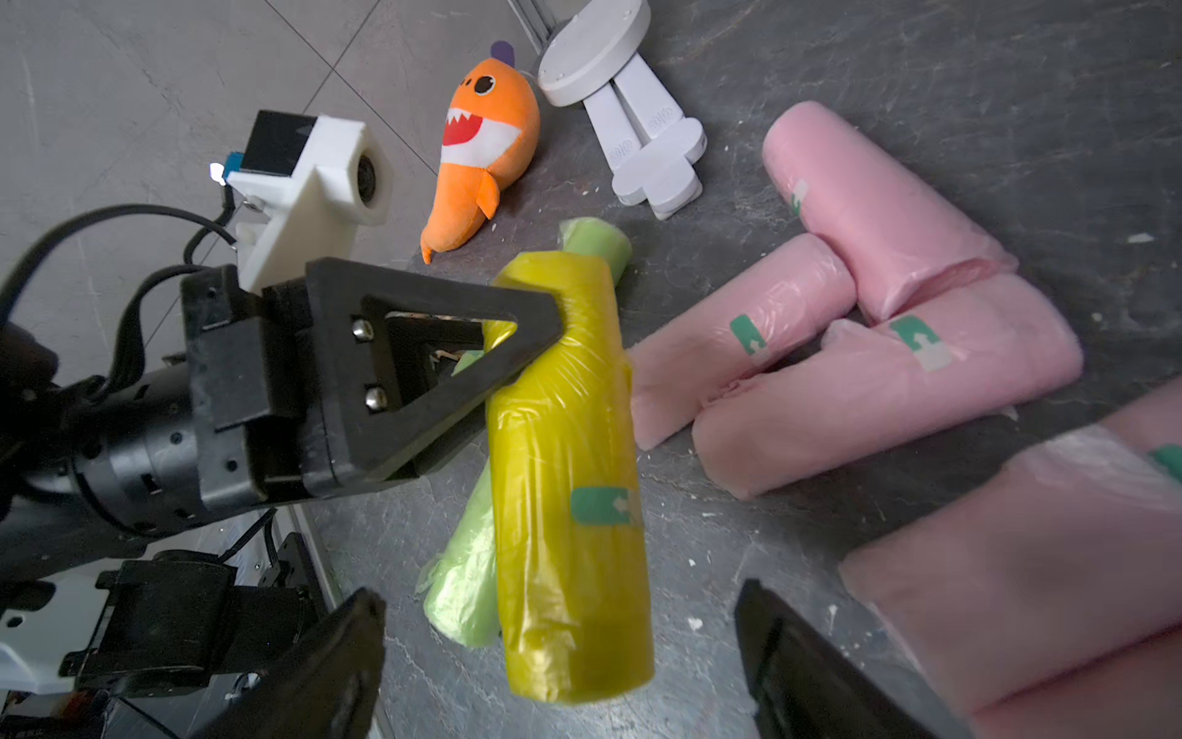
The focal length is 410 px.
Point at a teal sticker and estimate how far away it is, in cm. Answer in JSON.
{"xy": [601, 506], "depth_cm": 12.6}
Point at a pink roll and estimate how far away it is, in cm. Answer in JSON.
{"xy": [782, 301], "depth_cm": 20.9}
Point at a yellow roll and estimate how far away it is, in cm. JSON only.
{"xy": [572, 565], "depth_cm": 12.0}
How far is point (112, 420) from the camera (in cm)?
13.2
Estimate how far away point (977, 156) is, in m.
0.227
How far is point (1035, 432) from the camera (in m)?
0.173
